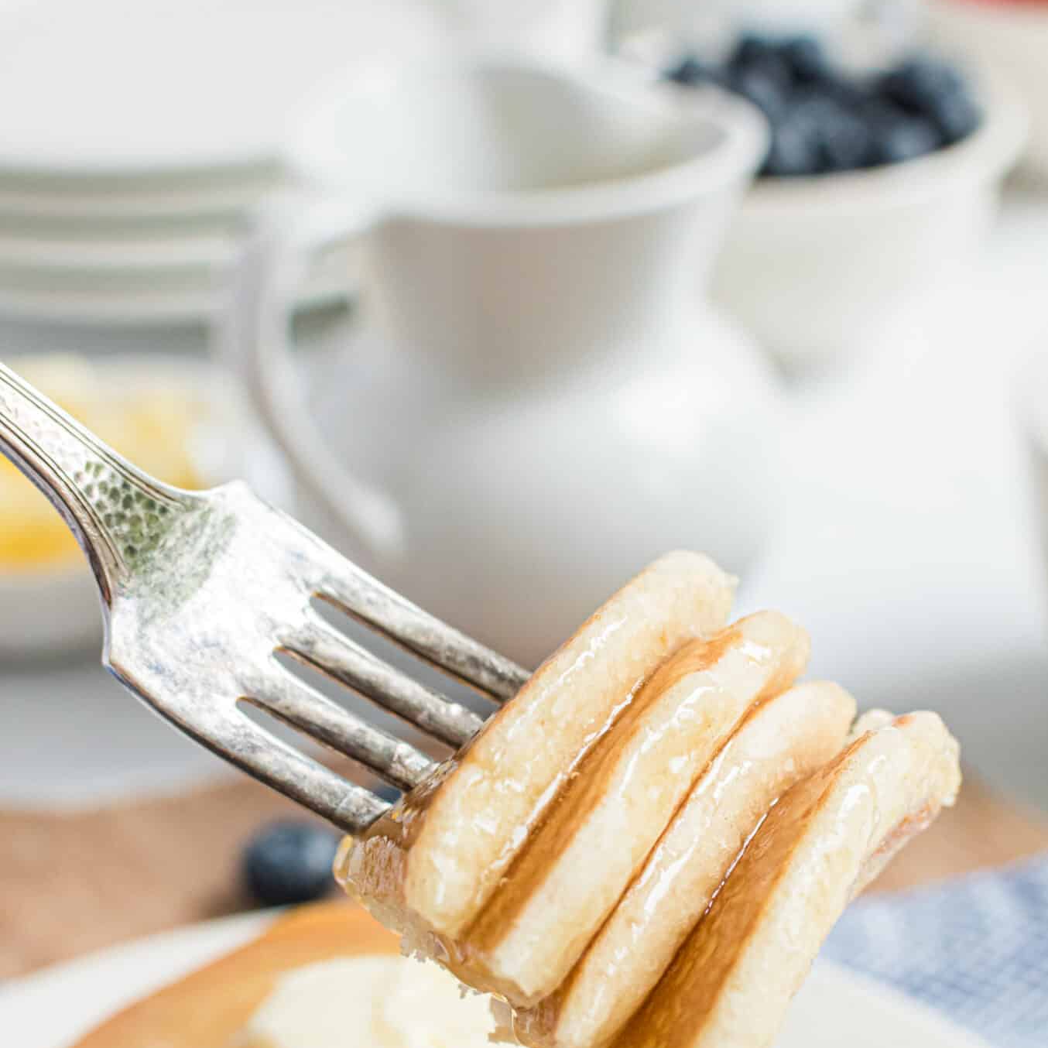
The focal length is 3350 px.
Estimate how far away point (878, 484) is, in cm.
74.7
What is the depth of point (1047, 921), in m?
0.590
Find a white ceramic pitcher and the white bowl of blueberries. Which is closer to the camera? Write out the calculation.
White ceramic pitcher: pixel (519, 340), depth ≈ 63.0 cm
White bowl of blueberries: pixel (852, 190), depth ≈ 73.5 cm
Comparison: 63.0 < 73.5
Answer: white ceramic pitcher
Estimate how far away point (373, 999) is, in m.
0.494
